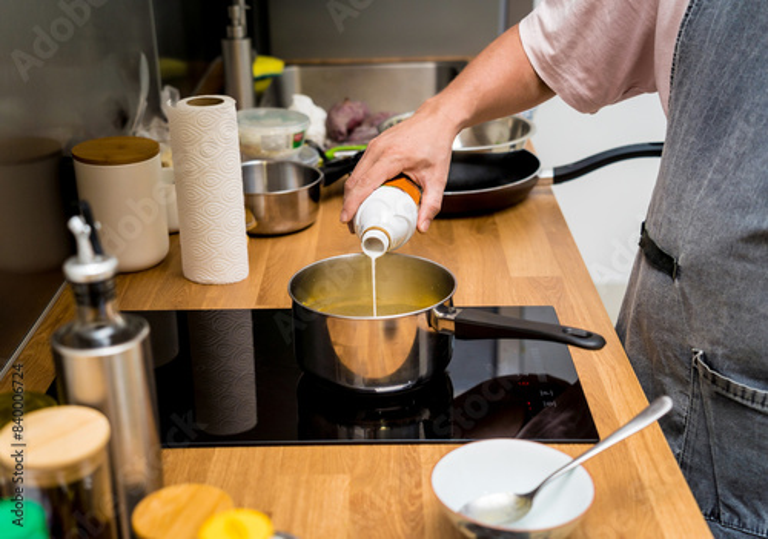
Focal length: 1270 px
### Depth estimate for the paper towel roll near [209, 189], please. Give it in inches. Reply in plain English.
Seen from the camera, the paper towel roll near [209, 189] lies at a depth of 56in.

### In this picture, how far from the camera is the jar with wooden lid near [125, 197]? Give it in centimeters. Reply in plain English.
The range from the camera to the jar with wooden lid near [125, 197] is 144cm.

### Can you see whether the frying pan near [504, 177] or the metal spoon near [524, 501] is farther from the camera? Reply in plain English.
Of the two, the frying pan near [504, 177] and the metal spoon near [524, 501], the farther is the frying pan.

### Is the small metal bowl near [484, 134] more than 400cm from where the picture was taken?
Nope

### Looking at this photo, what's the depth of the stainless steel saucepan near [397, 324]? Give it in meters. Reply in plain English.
The stainless steel saucepan near [397, 324] has a depth from the camera of 1.20m.

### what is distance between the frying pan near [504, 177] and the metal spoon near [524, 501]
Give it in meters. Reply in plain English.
The distance from the frying pan near [504, 177] to the metal spoon near [524, 501] is 0.77m.

